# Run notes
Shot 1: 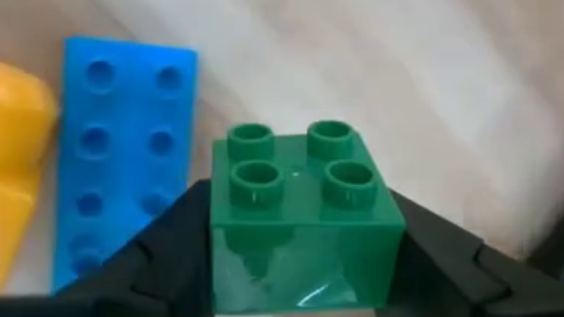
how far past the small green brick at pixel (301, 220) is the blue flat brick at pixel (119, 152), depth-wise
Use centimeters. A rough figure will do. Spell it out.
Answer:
Four centimetres
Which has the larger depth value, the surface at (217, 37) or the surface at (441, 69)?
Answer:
The surface at (441, 69)
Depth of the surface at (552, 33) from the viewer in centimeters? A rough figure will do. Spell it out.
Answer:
Eighteen centimetres
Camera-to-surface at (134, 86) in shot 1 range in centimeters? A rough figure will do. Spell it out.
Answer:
Twelve centimetres
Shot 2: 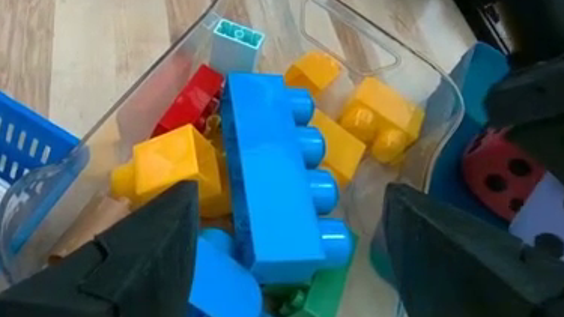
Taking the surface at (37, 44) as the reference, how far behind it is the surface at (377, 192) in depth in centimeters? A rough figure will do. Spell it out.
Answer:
Eight centimetres
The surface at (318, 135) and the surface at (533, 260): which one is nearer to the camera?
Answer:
The surface at (533, 260)
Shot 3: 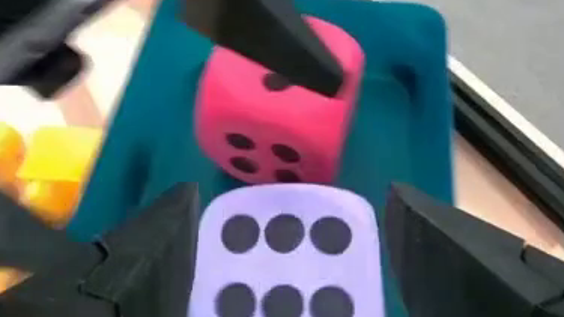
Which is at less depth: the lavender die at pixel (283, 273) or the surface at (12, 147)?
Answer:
The lavender die at pixel (283, 273)
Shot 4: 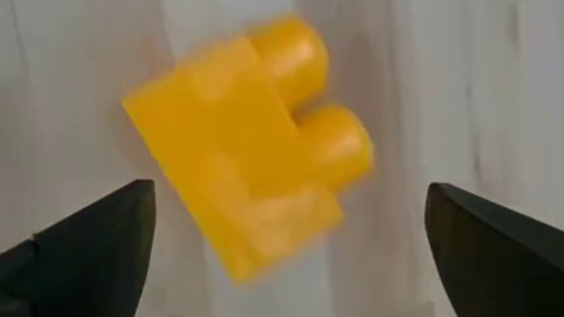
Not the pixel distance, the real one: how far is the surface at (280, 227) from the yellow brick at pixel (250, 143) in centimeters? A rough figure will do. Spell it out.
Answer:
Three centimetres
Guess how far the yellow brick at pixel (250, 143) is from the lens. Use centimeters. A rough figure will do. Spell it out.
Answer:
Thirteen centimetres
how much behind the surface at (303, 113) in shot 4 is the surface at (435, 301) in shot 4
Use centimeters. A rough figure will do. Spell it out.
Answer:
Four centimetres
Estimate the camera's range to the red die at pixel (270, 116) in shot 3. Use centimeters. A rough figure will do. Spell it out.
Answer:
Twenty-five centimetres
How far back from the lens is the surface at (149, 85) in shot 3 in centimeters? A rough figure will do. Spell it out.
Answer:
Thirty-one centimetres
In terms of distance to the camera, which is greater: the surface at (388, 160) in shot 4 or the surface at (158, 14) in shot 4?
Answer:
The surface at (388, 160) in shot 4
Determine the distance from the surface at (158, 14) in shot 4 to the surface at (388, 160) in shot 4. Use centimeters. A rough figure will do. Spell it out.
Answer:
Ten centimetres
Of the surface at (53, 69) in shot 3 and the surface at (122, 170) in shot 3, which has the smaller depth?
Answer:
The surface at (53, 69) in shot 3
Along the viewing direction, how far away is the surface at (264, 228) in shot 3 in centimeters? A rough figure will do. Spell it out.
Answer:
Twenty-two centimetres
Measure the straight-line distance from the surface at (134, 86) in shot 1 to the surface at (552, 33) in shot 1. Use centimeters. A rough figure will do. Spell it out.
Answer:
Fifteen centimetres
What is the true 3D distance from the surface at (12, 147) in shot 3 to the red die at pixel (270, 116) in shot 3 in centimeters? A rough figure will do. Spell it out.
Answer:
Nineteen centimetres
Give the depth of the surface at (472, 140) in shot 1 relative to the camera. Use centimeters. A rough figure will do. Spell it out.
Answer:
Eighteen centimetres
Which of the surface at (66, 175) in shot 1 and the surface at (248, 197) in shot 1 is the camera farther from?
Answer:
The surface at (66, 175) in shot 1
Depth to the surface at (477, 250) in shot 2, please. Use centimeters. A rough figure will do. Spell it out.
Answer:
Eight centimetres
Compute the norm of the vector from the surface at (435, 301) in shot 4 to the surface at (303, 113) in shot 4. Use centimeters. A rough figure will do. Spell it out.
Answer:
Ten centimetres
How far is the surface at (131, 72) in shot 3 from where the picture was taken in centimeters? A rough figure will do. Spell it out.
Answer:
Twenty-eight centimetres
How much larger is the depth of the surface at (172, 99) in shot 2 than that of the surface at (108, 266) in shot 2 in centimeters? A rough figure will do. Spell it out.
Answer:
Twenty-four centimetres
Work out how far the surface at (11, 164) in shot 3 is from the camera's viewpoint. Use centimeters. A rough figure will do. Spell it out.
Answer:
Thirty-one centimetres
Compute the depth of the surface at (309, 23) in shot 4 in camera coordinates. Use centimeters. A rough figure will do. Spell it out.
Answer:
Sixteen centimetres
